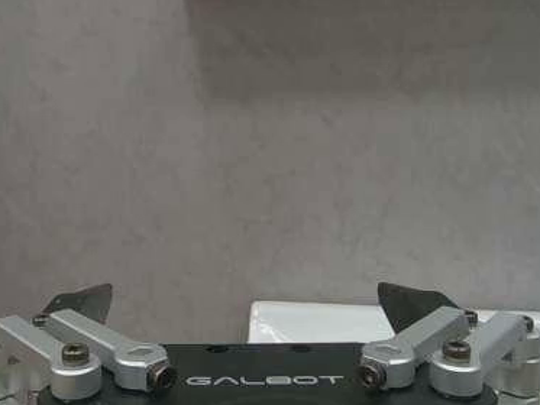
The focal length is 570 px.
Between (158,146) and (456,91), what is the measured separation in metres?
0.336

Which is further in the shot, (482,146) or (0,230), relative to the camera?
(0,230)

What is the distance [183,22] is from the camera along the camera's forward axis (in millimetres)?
622

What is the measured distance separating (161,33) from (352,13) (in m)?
0.212

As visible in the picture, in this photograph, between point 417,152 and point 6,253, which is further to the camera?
point 6,253

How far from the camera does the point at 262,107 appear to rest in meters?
0.640

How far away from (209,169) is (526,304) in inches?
15.28

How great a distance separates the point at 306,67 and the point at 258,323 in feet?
0.968

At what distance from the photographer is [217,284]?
0.695 m

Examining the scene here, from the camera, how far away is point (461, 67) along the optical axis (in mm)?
615

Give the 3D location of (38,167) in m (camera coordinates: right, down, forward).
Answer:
(-0.285, -0.043, 0.676)

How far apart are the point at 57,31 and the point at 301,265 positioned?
0.398 metres

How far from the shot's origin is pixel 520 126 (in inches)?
24.65

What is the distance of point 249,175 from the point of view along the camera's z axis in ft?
2.163

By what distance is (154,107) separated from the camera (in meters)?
0.648

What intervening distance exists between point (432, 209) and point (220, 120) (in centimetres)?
25.6

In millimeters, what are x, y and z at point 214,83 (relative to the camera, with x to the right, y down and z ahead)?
(-63, -136, 637)

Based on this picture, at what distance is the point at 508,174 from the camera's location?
639 mm

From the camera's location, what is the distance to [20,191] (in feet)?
2.247

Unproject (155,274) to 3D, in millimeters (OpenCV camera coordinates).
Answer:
(-141, 88, 698)

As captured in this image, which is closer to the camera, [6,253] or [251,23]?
[251,23]
